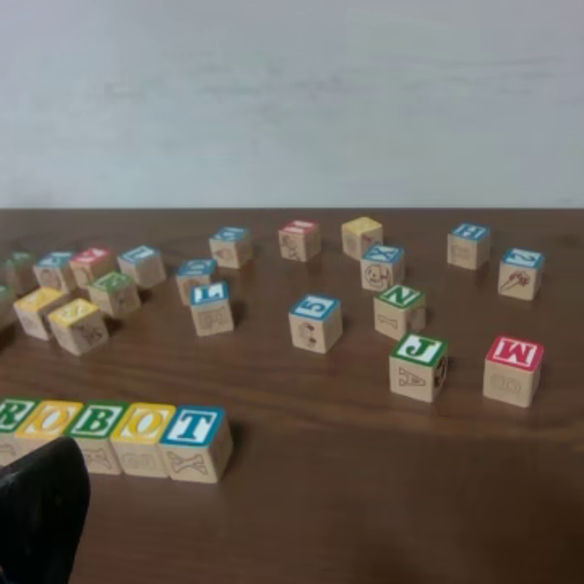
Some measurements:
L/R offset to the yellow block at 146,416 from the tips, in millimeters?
left: 117
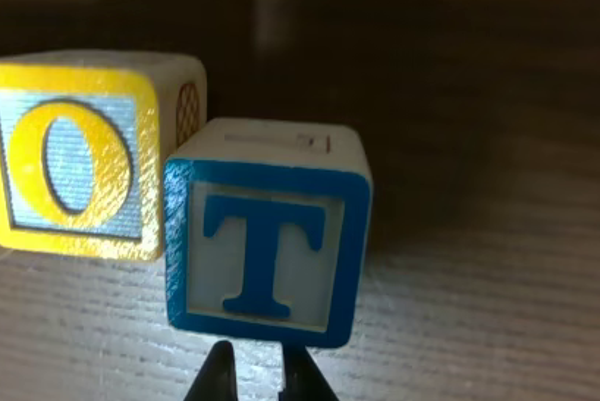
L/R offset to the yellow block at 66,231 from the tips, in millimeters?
left: 28
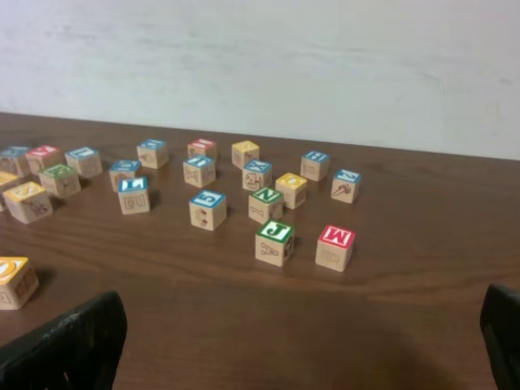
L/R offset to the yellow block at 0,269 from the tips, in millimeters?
left: 238
